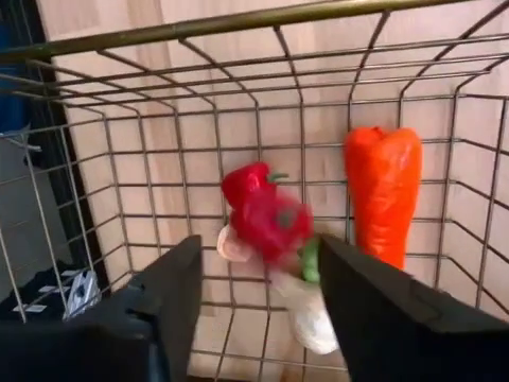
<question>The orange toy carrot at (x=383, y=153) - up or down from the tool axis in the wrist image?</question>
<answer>up</answer>
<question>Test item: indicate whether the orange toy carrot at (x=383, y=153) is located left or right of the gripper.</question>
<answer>right</answer>
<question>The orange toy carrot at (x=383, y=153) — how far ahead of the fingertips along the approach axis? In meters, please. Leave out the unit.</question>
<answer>0.086</answer>
